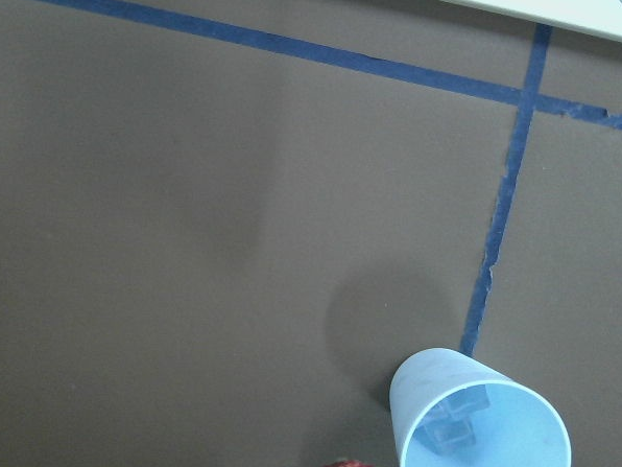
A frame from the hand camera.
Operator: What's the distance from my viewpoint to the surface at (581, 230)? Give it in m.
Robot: 0.292 m.
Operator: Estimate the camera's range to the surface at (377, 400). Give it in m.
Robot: The depth is 0.294 m.
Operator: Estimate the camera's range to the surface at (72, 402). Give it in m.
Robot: I'd say 0.287 m.
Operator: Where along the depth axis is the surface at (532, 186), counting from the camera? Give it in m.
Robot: Depth: 0.289 m.
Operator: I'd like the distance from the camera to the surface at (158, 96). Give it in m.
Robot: Maybe 0.277 m.
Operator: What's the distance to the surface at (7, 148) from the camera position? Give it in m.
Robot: About 0.275 m.
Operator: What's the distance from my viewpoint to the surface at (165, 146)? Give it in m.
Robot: Around 0.279 m.
